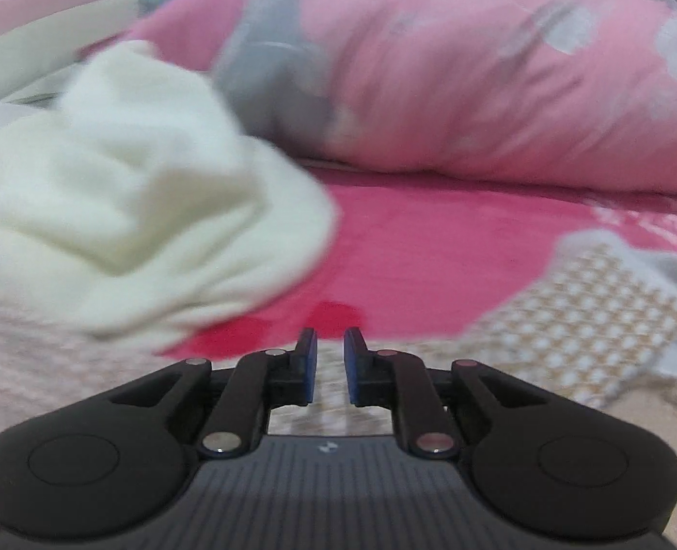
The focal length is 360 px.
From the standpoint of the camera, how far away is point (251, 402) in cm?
7.2

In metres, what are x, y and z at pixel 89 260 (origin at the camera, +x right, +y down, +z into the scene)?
(-0.203, -0.010, 0.244)

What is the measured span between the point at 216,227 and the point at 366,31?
0.782 ft

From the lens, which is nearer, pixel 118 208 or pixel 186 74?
pixel 118 208

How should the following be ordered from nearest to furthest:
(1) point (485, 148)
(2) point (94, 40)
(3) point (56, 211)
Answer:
(3) point (56, 211) < (1) point (485, 148) < (2) point (94, 40)

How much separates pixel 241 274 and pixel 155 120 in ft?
0.60

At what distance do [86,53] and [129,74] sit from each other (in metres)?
0.92

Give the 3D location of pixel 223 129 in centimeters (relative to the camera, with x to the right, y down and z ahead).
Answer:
(-10.8, -13.7, 30.9)

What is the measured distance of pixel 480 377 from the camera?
82mm

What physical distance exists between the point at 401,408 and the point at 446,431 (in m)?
0.01

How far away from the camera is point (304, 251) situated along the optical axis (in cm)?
30.2

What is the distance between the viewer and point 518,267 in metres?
0.28

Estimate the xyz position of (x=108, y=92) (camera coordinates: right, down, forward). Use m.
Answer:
(-0.262, -0.207, 0.313)

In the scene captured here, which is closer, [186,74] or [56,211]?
[56,211]

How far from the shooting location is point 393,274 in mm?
297

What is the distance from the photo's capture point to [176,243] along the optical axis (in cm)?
27.1

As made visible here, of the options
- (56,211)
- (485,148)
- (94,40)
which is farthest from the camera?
(94,40)

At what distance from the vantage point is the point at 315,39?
1.008ft

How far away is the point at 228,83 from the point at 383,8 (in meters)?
0.19

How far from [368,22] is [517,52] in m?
0.15

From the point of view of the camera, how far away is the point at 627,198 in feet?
1.00

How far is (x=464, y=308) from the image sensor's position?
0.26m
